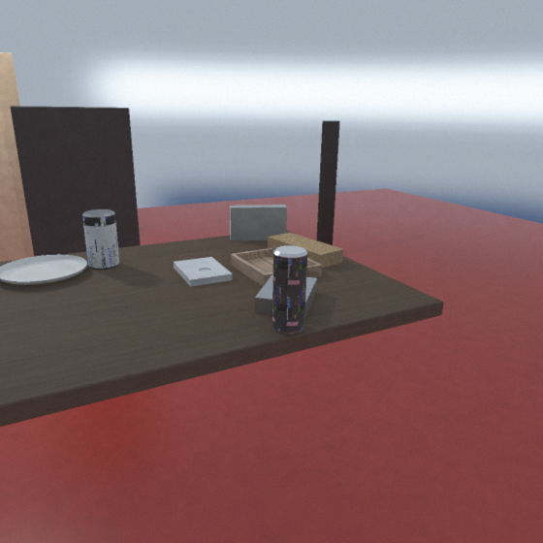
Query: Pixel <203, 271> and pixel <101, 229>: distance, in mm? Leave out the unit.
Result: 238
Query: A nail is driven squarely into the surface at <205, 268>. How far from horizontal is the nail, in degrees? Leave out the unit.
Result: 90
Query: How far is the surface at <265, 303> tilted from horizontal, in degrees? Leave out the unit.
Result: 89
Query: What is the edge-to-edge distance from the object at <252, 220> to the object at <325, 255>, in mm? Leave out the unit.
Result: 45
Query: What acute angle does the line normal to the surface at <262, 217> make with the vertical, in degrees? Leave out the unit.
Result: 90
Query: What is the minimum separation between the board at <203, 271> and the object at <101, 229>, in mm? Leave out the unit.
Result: 125
